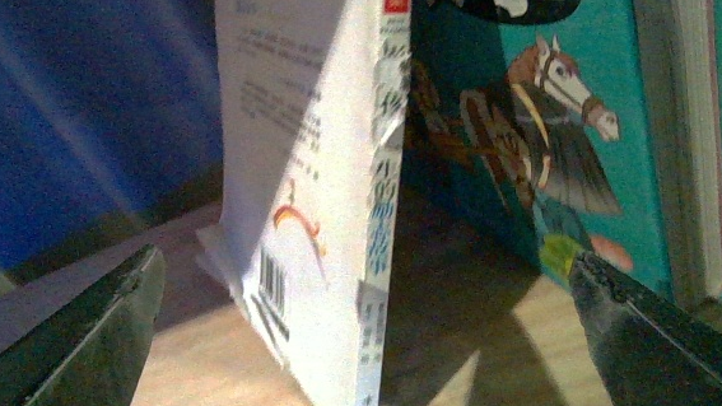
The approach depth from the fingertips to the paperback at 318,166 is about six centimetres.
